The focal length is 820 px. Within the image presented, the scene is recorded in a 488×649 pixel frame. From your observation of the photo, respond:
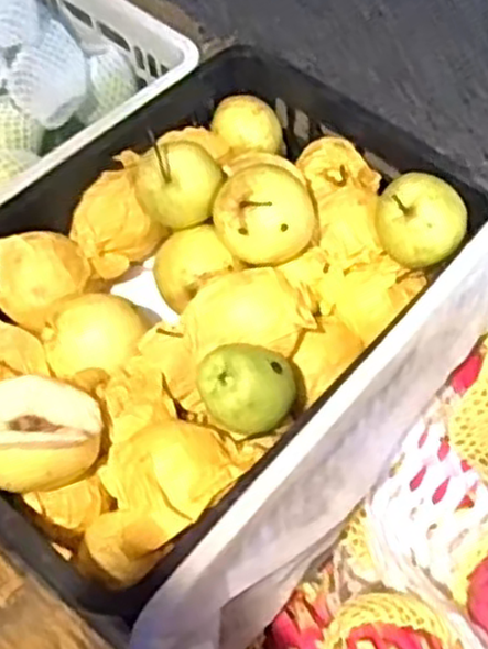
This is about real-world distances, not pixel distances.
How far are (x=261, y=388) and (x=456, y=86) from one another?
3.192ft

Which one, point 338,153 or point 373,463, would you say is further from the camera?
point 338,153

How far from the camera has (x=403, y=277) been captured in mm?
721

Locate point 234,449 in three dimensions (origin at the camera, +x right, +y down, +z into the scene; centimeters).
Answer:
(-0.7, 9.5, 62.1)

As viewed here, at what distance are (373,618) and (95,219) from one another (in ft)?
1.41

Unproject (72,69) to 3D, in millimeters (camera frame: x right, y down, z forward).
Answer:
(-183, -274, 900)

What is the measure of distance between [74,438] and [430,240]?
0.33 m

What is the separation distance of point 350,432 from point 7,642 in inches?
17.06

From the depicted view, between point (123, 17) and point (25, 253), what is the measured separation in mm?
331

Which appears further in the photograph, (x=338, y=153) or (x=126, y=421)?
(x=338, y=153)

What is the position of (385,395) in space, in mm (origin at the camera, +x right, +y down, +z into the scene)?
(116, 58, 665)

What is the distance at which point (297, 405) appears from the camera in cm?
68.1

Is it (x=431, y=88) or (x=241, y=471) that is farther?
(x=431, y=88)

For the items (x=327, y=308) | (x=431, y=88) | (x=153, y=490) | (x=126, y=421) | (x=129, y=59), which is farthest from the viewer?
(x=431, y=88)

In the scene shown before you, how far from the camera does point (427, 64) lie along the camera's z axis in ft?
4.67

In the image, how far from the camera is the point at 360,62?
1.44m

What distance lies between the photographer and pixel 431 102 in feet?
4.49

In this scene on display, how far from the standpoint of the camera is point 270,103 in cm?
88.2

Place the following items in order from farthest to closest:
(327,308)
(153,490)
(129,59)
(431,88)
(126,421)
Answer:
(431,88)
(129,59)
(327,308)
(126,421)
(153,490)

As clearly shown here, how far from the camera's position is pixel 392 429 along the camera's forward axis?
0.68m

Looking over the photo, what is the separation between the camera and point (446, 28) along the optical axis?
1.47 meters

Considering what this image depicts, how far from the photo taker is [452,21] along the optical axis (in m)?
1.48

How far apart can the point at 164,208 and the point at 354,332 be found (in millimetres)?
199
